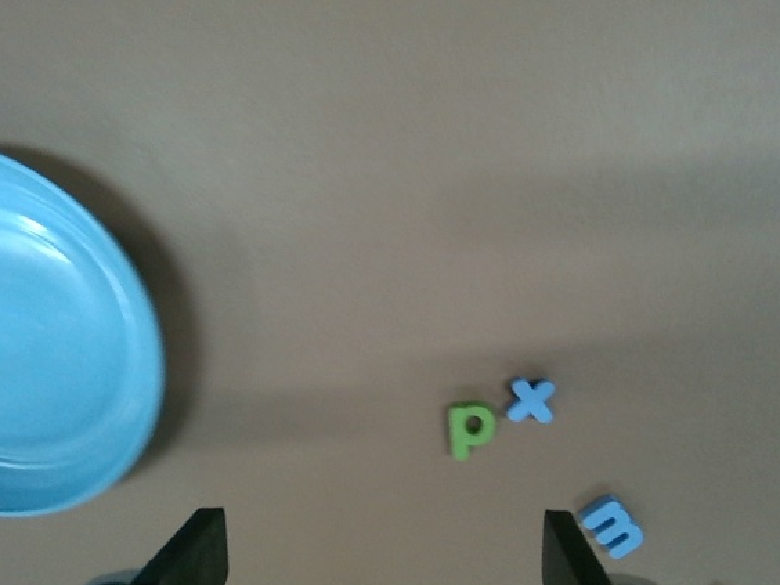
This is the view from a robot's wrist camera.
Along the line the hand is pointing, how far ahead of the fingertips does the blue plate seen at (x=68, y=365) lie in centimetres? Leave out the unit.
13.1

If the end effector should aim straight at the blue plate, what in-plane move is needed in centimetres? Leave out the unit. Use signs: + is right and down.
(-18.2, -3.6)

